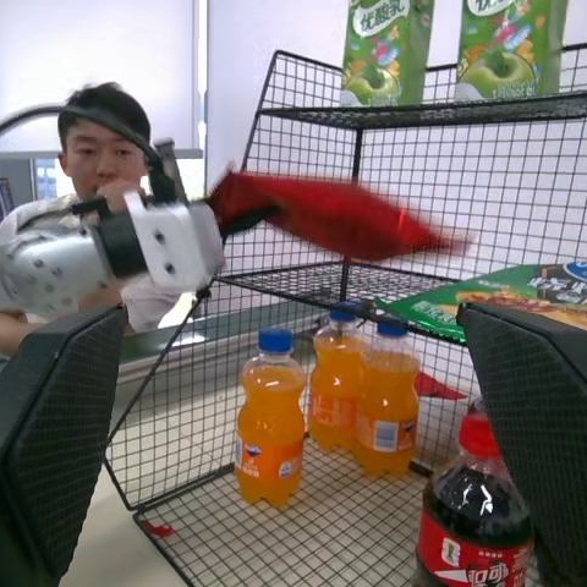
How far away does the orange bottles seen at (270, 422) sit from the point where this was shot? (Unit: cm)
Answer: Maybe 41.3 cm.
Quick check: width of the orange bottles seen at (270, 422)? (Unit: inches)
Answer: Probably around 2.2 in.
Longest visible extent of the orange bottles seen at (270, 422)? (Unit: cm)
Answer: Estimated 15.7 cm.
